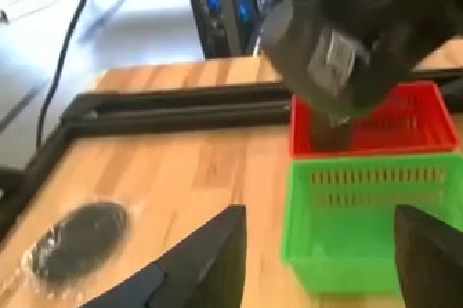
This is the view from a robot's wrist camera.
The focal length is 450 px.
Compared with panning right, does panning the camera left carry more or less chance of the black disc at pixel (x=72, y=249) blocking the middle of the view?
More.

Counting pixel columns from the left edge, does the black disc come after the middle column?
No.

